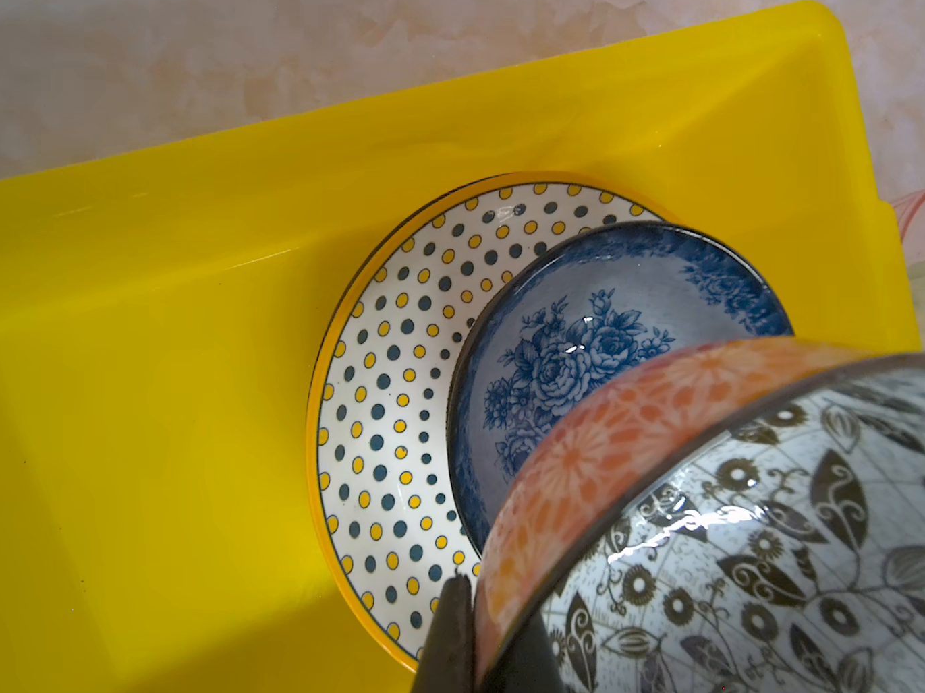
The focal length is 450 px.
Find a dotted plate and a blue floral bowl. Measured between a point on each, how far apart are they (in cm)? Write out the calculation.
Dotted plate: at (394, 541), depth ≈ 19.0 cm
Blue floral bowl: at (637, 291), depth ≈ 16.7 cm
Gap in the image plane ≈ 13.3 cm
Depth gap = 19.0 - 16.7 = 2.3 cm
Total distance = √(gap in the image plane² + depth gap²) = √(13.3² + 2.3²) = 13.5 cm
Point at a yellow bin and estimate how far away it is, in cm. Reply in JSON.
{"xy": [83, 606], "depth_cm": 18.8}
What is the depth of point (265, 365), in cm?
20.7
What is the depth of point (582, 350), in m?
0.180
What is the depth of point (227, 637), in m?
0.205
